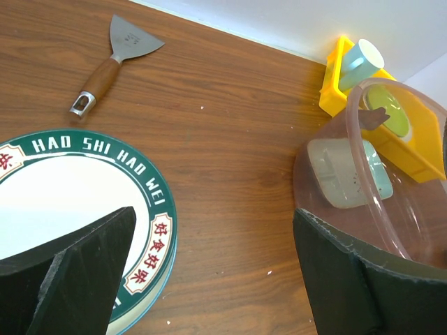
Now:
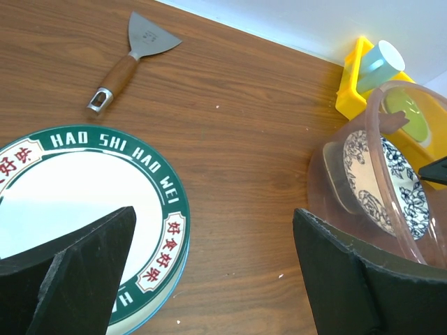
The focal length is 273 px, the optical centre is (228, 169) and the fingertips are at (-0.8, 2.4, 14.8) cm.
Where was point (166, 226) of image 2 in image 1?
[153, 227]
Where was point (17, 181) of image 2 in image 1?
out of view
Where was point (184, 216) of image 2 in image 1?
[170, 216]
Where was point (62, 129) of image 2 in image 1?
[44, 134]
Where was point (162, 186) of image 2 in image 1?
[148, 188]
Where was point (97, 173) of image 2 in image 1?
[81, 177]
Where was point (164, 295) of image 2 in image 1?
[153, 296]
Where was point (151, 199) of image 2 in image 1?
[137, 201]
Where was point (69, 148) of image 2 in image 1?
[52, 152]
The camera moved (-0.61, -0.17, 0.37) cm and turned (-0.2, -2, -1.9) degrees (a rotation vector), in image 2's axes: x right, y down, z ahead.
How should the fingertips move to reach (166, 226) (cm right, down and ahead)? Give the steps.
Same point in image 1: (153, 227)
Lens distortion: small
With the camera's turn undone = (153, 227) rotated by (0.2, 2, 1.9) degrees = (161, 223)
Disparity in x = 161 − 166 = -5 px, too small to triangulate
Depth by eye ≈ 29.8 cm
Right of the camera = (x − centre x) × depth / focal length = (166 − 228) × 29.8 / 273 = -6.8 cm
Down from the camera = (y − centre y) × depth / focal length = (226 − 169) × 29.8 / 273 = 6.2 cm
Offset = (right, down, depth) − fingertips = (-6.8, 6.2, 29.8) − (-0.8, 2.4, 14.8) = (-6.0, 3.8, 15.0) cm
Would the fingertips close on that exact spot? no
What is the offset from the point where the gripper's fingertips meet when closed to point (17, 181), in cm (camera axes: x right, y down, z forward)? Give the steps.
Same point in image 1: out of view, so can't triangulate
Depth by eye ≈ 25.2 cm
Right of the camera ≈ -19.7 cm
Down from the camera ≈ 1.1 cm
Offset = (right, down, depth) − fingertips = (-19.7, 1.1, 25.2) − (-0.8, 2.4, 14.8) = (-18.9, -1.3, 10.4) cm
Would the fingertips close on that exact spot? no
